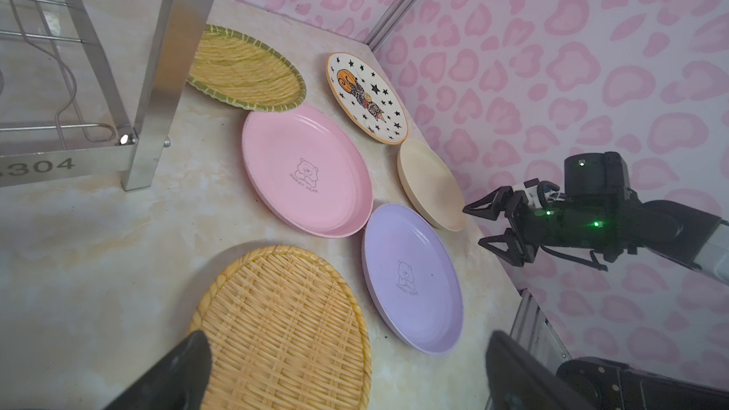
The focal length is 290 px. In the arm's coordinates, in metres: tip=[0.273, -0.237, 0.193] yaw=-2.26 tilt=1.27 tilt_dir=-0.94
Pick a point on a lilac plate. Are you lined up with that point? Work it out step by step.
Lilac plate: at (411, 277)
Going straight down, the gripper lands at: (187, 401)
Offset right in the picture: about 0.267 m
Offset up in the picture: about 0.158 m
Picture right, in the arm's axes = (cos(yaw), sin(yaw)) = (cos(-2.26), sin(-2.26)) = (-0.636, -0.772)
Picture up, in the arm's axes = (-sin(yaw), cos(yaw)) = (0.772, -0.636)
Move = offset right * picture right + offset up * picture up = 0.267 * (-0.636, -0.772) + 0.158 * (0.772, -0.636) = (-0.048, -0.307) m
Goal = tip + move = (0.273, -0.237) + (-0.048, -0.307) = (0.225, -0.544) m
Distance to move = sqrt((-0.048)^2 + (-0.307)^2) = 0.311 m
Lined up (within 0.02 m)? 0.311 >= 0.02, so no
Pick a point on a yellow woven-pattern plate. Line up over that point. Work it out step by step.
Yellow woven-pattern plate: at (280, 320)
Going straight down, the gripper lands at: (187, 401)
Offset right in the picture: about 0.058 m
Offset up in the picture: about 0.061 m
Picture right, in the arm's axes = (cos(yaw), sin(yaw)) = (cos(-2.26), sin(-2.26)) = (-0.636, -0.772)
Picture up, in the arm's axes = (-sin(yaw), cos(yaw)) = (0.772, -0.636)
Move = offset right * picture right + offset up * picture up = 0.058 * (-0.636, -0.772) + 0.061 * (0.772, -0.636) = (0.010, -0.084) m
Goal = tip + move = (0.273, -0.237) + (0.010, -0.084) = (0.283, -0.321) m
Distance to move = sqrt(0.010^2 + (-0.084)^2) = 0.085 m
Lined up before the move (within 0.02 m)? 0.085 >= 0.02, so no
